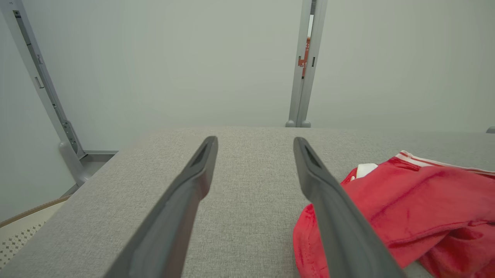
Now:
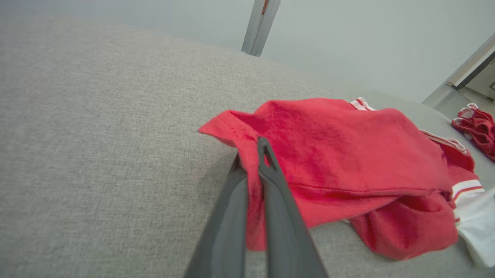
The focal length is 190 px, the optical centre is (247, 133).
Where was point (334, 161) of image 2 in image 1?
[384, 208]
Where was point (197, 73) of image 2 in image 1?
[269, 154]
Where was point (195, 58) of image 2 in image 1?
[264, 143]
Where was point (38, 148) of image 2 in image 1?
[199, 219]
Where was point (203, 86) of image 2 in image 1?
[276, 164]
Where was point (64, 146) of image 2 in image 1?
[211, 216]
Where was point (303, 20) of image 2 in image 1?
[337, 84]
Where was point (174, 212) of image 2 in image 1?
[283, 254]
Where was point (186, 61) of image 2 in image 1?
[260, 147]
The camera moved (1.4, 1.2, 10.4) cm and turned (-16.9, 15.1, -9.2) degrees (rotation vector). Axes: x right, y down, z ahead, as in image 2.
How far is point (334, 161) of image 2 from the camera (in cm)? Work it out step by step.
Match in image 1: (384, 208)
Lens distortion: small
Corrected for the turn = (384, 208) rotated by (16.9, -15.1, 9.2) degrees = (306, 156)
Parallax in x = 306 - 334 = -28 px
Pixels from centre = 306 - 247 = 59 px
Depth = (focal length × move right - pixels from centre × move ahead) / parallax = (190 × 1.4 - 59 × 10.4) / (-28) = (266 - 613.6) / (-28) = -347.6 / (-28) = 12.4 cm
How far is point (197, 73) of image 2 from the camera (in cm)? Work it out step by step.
Match in image 1: (269, 154)
Lens distortion: small
Corrected for the turn = (269, 154) rotated by (16.9, -15.1, 9.2) degrees = (219, 97)
Parallax in y = 97 - 73 = 24 px
Pixels from centre = 97 - 133 = -36 px
Depth = (focal length × move down - pixels from centre × move ahead) / parallax = (190 × 1.2 - (-36) × 10.4) / 24 = (228 - (-374.4)) / 24 = 602.4 / 24 = 25.1 cm
